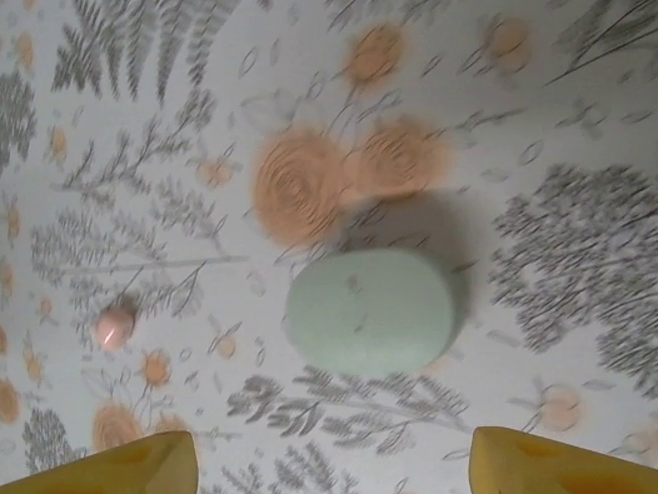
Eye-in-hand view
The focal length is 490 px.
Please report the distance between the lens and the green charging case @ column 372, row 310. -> The depth is 15.3 cm.
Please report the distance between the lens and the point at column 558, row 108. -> The depth is 15.0 cm.
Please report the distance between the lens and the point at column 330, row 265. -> The depth is 16.1 cm.
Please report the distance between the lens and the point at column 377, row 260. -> The depth is 15.3 cm.
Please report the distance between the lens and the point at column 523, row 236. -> The depth is 15.7 cm.
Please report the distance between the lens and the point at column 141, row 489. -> The depth is 6.8 cm.
